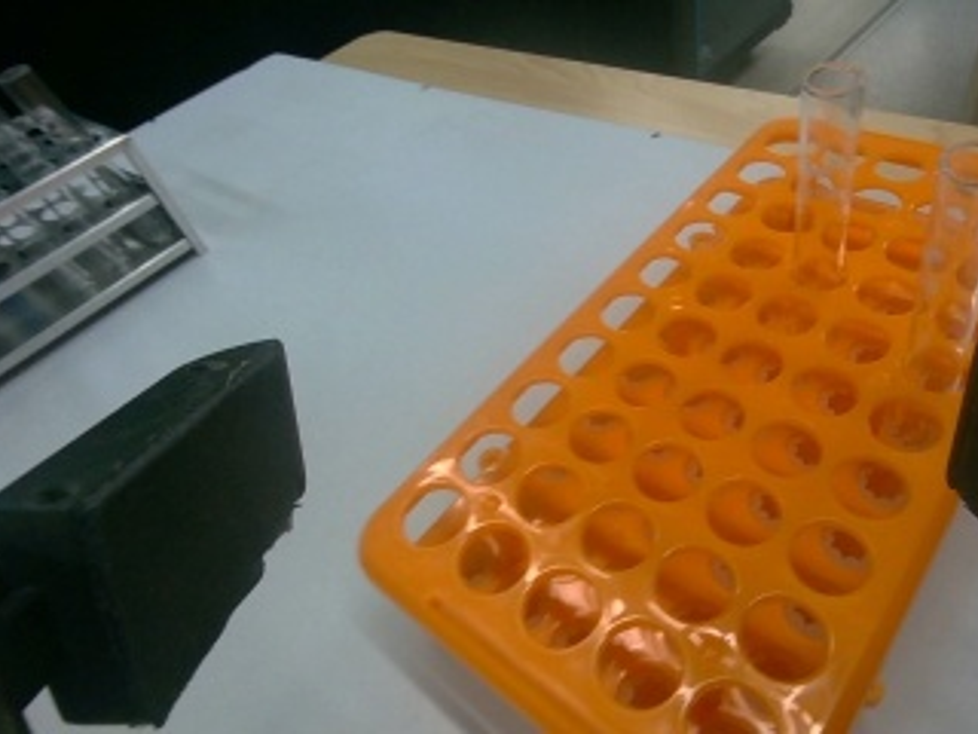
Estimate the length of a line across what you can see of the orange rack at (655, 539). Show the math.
Actual size ~ 12.8 cm
Opposite edges: (591, 299), (904, 613)
Size in pixels = sqrt((904 - 591)**2 + (613 - 299)**2) = 443 px
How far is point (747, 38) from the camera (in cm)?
174.4
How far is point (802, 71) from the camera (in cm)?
179.8
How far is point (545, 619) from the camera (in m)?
0.16
